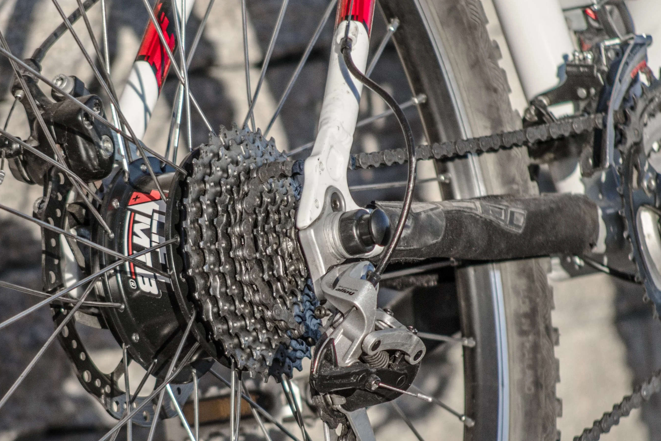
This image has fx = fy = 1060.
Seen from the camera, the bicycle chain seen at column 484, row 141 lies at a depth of 64.3 centimeters.
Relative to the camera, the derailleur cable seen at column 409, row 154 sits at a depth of 51.0 centimeters.
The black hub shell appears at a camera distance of 55.5 centimeters.
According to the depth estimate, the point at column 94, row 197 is 57.6 centimeters from the camera.
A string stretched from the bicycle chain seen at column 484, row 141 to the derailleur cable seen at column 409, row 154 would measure 14.7 centimeters.
